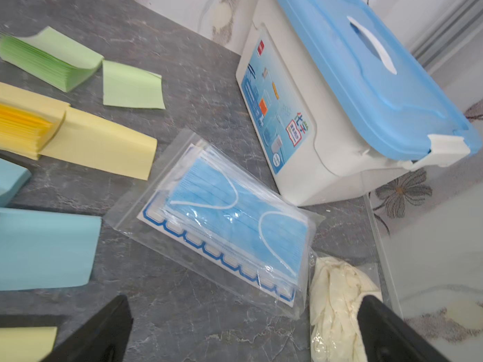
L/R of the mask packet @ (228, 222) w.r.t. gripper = left
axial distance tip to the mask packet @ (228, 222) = 180 mm
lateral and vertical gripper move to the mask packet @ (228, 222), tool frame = left by 21 mm, down by 95 mm
